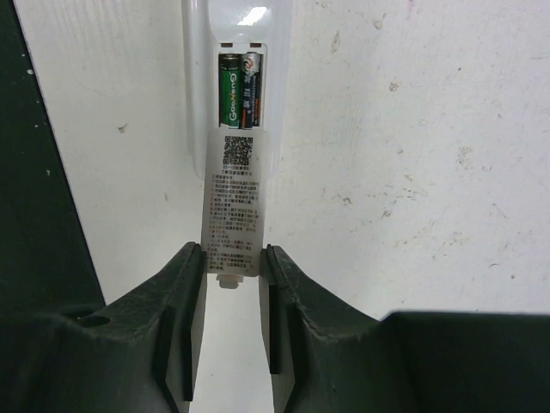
What's the z-distance of the printed label from the camera?
A. 0.14 meters
B. 0.25 meters

A

Is the printed label's width under 0.01 meters?
A. Yes
B. No

B

Roughly how long would you say the printed label is?
A. 0.22 meters
B. 0.11 meters
C. 0.05 meters
D. 0.03 meters

C

